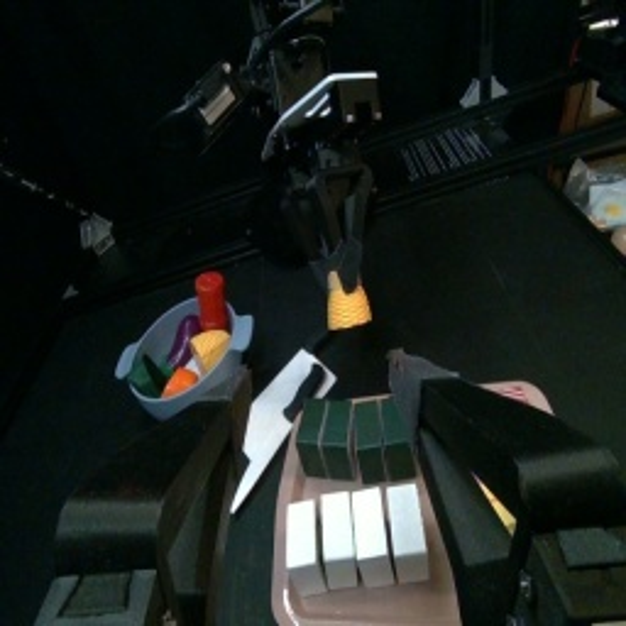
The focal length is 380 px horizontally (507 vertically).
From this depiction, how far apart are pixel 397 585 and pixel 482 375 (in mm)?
167

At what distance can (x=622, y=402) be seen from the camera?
0.304 meters

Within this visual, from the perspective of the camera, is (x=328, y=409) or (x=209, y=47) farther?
(x=209, y=47)

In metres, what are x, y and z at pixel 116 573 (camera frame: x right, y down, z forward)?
(-0.036, 0.036, 0.071)

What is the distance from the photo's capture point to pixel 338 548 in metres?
0.244

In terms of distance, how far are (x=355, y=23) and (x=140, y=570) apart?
70.6cm

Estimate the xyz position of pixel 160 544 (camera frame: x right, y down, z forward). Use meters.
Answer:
(-0.028, 0.032, 0.071)

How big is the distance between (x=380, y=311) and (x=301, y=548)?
0.772ft

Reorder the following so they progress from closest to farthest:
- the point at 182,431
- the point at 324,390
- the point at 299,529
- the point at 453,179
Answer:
the point at 182,431 < the point at 299,529 < the point at 324,390 < the point at 453,179

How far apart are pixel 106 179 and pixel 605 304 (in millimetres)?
747

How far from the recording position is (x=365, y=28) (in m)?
0.642

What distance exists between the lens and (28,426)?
0.455m

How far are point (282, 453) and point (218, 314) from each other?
12.5 centimetres

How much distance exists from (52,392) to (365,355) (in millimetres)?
401

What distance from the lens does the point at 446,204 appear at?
540 mm

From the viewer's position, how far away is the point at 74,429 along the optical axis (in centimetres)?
43.4

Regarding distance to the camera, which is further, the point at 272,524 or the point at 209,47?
the point at 209,47

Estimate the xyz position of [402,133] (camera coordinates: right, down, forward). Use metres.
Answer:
(0.176, -0.252, 0.698)

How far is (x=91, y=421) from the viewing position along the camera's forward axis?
43.5cm

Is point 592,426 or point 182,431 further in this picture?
point 592,426

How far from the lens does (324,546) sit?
24.7 centimetres

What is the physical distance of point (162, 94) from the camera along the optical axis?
2.086 ft

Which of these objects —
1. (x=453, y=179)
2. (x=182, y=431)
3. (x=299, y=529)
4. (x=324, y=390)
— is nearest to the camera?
(x=182, y=431)
